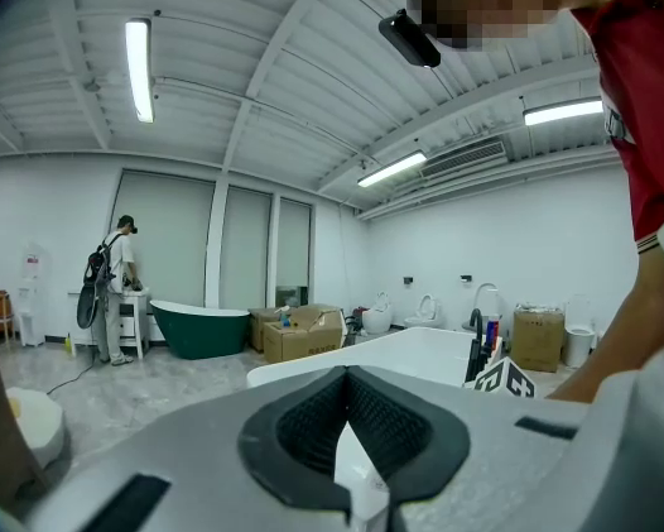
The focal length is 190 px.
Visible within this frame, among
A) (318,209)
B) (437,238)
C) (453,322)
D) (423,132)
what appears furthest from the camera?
(318,209)

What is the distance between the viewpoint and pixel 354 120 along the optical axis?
217.8cm

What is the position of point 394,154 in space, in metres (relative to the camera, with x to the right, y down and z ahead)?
(1.006, -1.842, 2.809)

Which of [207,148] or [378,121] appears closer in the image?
[378,121]

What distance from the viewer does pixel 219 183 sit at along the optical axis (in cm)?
300.1

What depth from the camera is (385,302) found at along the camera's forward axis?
3.88 m

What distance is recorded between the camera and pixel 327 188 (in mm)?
3699

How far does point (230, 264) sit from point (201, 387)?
2.16m

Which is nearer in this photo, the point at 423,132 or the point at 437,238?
the point at 423,132

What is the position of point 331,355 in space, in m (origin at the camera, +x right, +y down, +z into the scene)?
(-0.007, 0.516, 1.030)

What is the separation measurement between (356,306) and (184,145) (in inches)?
182.70

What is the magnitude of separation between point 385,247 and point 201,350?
4155mm

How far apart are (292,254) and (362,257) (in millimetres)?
1822

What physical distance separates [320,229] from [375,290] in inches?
79.75

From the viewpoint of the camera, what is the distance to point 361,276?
464.6cm

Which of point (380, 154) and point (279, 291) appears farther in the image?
point (279, 291)

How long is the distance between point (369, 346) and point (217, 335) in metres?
2.01

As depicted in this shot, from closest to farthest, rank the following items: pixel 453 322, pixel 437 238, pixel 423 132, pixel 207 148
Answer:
pixel 423 132 → pixel 207 148 → pixel 453 322 → pixel 437 238

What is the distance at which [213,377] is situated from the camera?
1657mm

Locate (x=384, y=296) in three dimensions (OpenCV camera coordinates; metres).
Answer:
(1.120, 0.648, 3.948)

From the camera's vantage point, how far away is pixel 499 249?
101.81 inches

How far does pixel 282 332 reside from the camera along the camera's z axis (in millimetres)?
1899

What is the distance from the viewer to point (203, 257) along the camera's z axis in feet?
9.54
